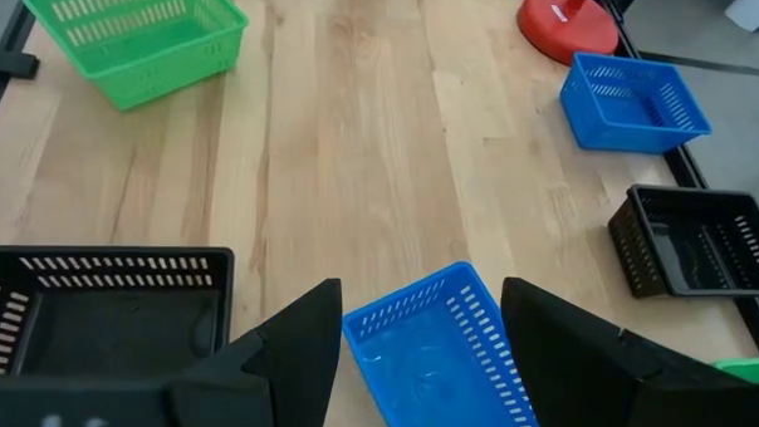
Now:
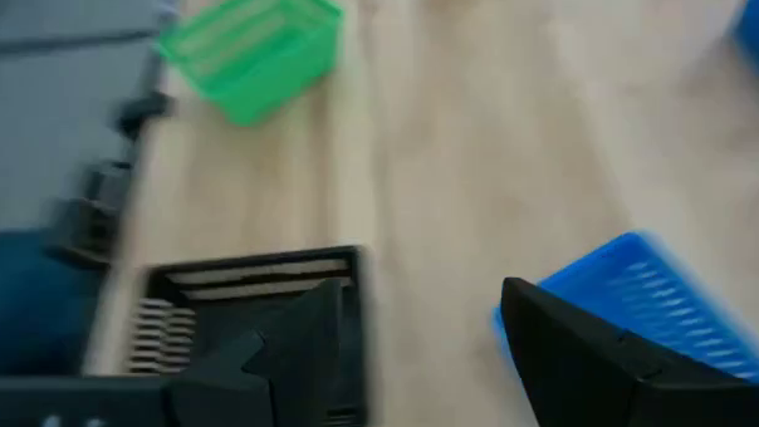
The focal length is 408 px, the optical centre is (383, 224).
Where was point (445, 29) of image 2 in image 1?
[344, 55]
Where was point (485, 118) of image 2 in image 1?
[366, 145]
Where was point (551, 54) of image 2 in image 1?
[431, 99]
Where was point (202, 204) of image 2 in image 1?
[62, 183]
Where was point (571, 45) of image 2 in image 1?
[448, 95]
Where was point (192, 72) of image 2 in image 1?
[70, 41]
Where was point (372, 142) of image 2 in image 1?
[258, 149]
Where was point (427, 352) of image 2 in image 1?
hidden
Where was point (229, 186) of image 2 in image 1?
[97, 169]
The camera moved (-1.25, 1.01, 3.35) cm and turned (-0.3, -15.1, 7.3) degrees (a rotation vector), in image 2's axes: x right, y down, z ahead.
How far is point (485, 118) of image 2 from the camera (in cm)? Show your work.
Same point in image 1: (366, 145)
Lens distortion: small
With the camera's turn undone = (366, 145) rotated by (0.3, 15.1, -7.3) degrees = (464, 137)
Disparity in x = 464 - 485 = -21 px
Pixels from centre = 464 - 383 = 81 px
Depth = (focal length * move right - pixels from centre * move ahead) / disparity = (408 * (-1.25) - 81 * 3.35) / (-21) = (-510 - 271.35) / (-21) = -781.35 / (-21) = 37.2 cm
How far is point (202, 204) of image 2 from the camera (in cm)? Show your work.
Same point in image 1: (62, 183)
Lens distortion: small
With the camera's turn undone = (62, 183) rotated by (0.3, 15.1, -7.3) degrees = (207, 216)
Disparity in y = 216 - 204 = 12 px
Pixels from centre = 216 - 224 = -8 px
Depth = (focal length * move down - pixels from centre * move ahead) / disparity = (408 * 1.01 - (-8) * 3.35) / 12 = (412.08 - (-26.8)) / 12 = 438.88 / 12 = 36.6 cm
